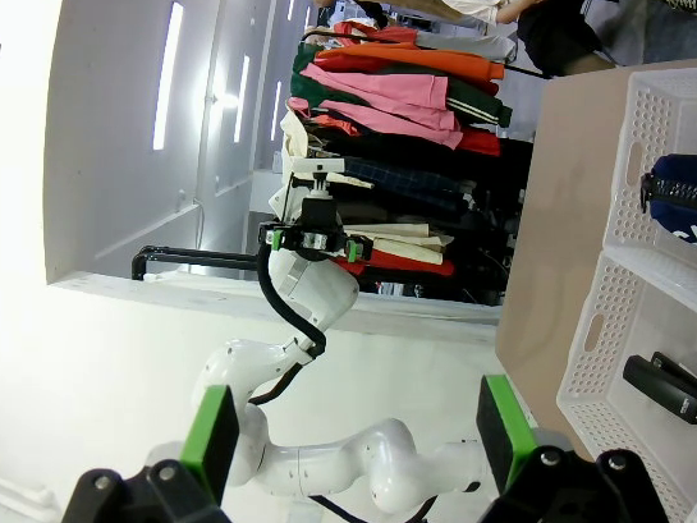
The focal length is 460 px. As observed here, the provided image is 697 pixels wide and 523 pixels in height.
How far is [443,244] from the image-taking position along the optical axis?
6.580ft

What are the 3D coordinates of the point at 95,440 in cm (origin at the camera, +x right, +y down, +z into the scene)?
(-123.9, 87.9, 192.8)

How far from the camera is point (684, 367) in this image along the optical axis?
400 mm

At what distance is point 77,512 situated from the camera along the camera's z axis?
0.264ft

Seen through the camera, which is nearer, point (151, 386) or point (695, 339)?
point (695, 339)

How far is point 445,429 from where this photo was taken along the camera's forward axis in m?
2.06

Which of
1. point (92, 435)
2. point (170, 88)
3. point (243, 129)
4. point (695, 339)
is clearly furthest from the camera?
point (243, 129)

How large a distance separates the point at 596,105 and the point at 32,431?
266.6cm

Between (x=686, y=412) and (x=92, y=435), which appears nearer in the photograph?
(x=686, y=412)

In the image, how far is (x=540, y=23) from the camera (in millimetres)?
1529

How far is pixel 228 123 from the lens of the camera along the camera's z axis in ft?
14.19

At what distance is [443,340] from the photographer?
77.08 inches

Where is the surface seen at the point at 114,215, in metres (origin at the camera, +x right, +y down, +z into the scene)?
(-1.340, -0.261, 2.426)

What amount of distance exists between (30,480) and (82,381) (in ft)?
3.04

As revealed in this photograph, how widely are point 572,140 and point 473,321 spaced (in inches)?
62.85

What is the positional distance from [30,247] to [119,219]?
2.610 feet

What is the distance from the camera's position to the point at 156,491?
9.1cm
